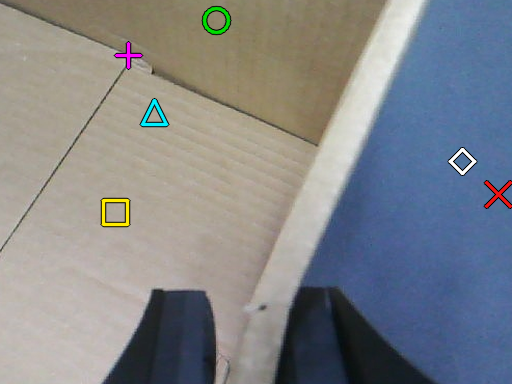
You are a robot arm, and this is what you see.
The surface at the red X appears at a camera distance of 0.472 meters.
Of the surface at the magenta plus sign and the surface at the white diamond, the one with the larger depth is the surface at the white diamond.
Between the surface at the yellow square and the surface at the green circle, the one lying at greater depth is the surface at the yellow square.
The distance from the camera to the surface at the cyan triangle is 0.325 meters.
